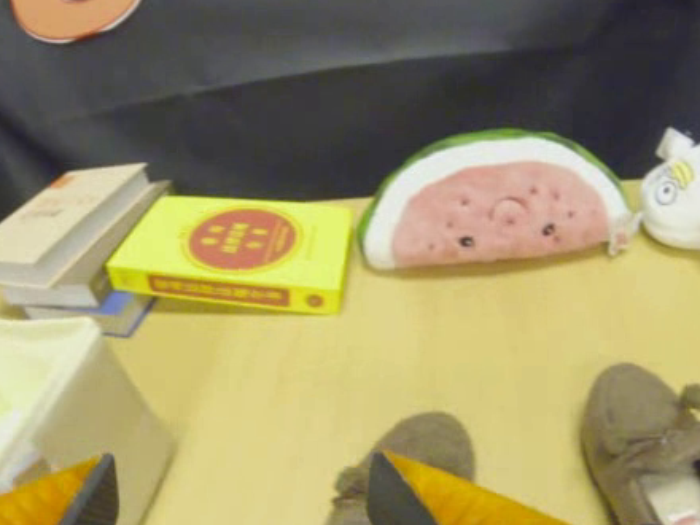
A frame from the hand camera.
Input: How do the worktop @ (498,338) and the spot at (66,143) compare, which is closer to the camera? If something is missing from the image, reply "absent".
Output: The worktop @ (498,338)
